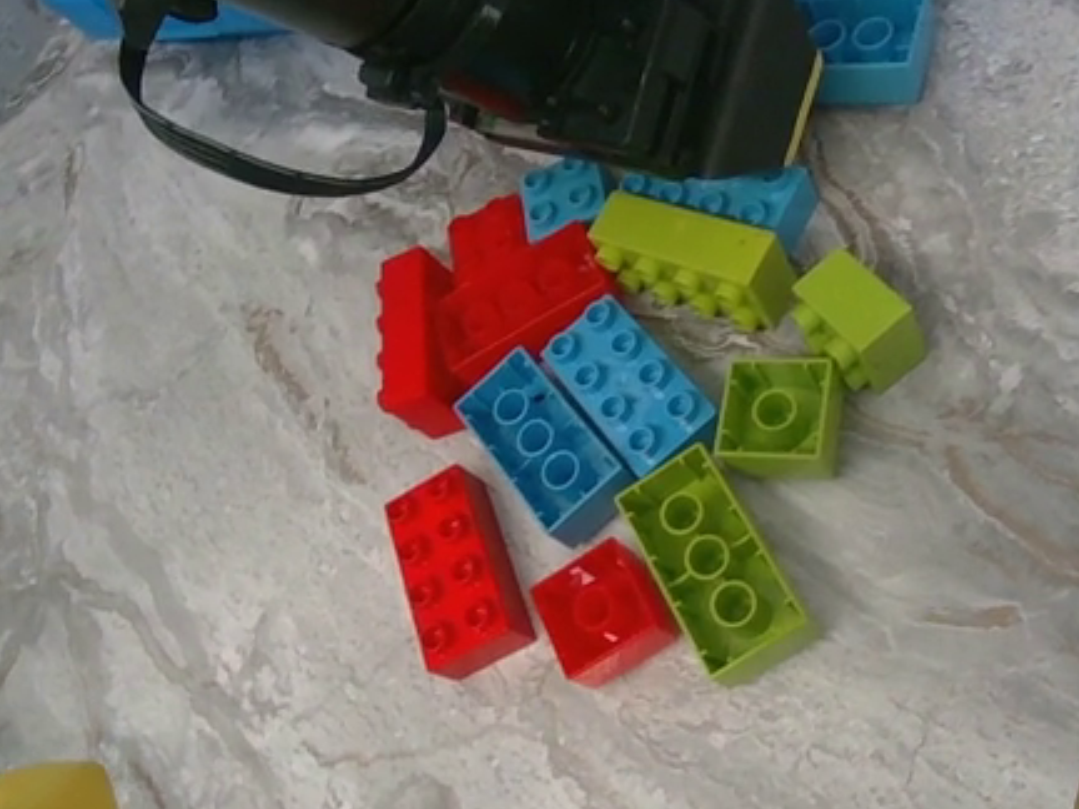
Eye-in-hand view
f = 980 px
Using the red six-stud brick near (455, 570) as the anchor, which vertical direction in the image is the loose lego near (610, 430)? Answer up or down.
up

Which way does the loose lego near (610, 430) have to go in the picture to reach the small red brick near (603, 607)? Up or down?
down

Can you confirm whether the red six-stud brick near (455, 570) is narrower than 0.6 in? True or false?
False

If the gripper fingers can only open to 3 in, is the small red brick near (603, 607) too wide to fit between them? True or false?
False

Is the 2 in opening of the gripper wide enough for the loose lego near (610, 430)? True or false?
True

